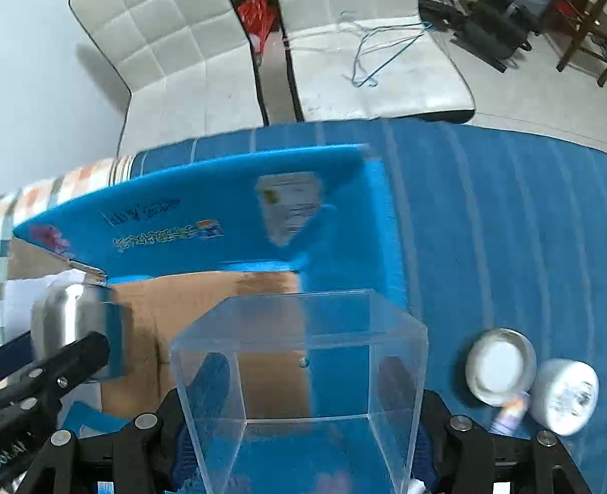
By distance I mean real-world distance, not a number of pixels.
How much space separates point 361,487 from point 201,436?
5.6cm

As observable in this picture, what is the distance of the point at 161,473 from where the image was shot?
0.056 metres

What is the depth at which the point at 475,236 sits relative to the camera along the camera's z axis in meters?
0.271

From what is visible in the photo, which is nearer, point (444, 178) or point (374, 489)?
point (374, 489)

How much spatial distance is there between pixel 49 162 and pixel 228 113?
0.495m

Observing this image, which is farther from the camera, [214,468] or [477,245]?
[477,245]

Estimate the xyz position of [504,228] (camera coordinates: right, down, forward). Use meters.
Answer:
(0.202, -0.023, 0.269)

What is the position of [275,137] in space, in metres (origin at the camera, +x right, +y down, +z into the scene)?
(-0.029, -0.116, 0.317)

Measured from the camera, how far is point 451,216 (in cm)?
27.9

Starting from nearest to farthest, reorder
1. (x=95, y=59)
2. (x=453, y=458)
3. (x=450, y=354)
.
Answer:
(x=453, y=458), (x=450, y=354), (x=95, y=59)

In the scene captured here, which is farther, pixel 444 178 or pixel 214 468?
pixel 444 178

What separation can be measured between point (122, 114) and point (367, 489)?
3.057 ft

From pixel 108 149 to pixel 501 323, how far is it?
3.557 ft

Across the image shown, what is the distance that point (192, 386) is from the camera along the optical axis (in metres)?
0.078

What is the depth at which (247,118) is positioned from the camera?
64.3 cm

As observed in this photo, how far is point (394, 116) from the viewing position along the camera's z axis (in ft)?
1.932

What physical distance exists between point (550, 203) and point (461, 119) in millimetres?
410

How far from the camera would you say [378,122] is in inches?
12.13

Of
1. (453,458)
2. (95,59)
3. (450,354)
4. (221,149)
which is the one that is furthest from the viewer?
(95,59)

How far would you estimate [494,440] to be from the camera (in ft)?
0.201

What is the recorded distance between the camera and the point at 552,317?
242 mm

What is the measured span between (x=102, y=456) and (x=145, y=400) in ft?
0.729

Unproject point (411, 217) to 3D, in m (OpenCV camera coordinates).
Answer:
(0.101, -0.029, 0.283)
